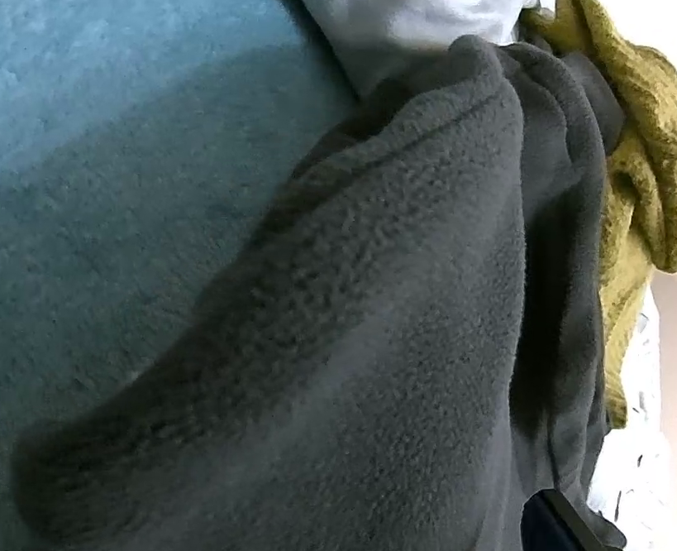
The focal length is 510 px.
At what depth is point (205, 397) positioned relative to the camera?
0.198 ft

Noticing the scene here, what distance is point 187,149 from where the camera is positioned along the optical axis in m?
0.13

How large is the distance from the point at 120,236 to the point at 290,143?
7.0 centimetres

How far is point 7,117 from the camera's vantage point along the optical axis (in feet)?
0.31

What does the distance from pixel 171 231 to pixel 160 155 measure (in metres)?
0.02

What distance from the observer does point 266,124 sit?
0.16m

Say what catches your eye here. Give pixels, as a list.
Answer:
- olive-yellow knitted garment (653, 164)
- dark grey fleece garment (347, 346)

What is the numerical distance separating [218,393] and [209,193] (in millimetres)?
89

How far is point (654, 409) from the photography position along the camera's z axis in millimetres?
970

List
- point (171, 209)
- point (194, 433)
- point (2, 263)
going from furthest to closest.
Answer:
point (171, 209), point (2, 263), point (194, 433)

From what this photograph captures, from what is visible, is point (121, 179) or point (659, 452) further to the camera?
point (659, 452)

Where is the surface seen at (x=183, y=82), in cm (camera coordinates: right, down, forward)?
(-4.3, -5.6, 13.4)

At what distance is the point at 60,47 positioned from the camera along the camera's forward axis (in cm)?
10.4

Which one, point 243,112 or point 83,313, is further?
point 243,112

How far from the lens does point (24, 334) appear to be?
94 mm

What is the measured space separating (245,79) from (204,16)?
0.03 metres

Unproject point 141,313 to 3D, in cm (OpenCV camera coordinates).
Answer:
(-4.8, 0.9, 11.8)

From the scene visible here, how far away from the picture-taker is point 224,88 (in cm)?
14.5
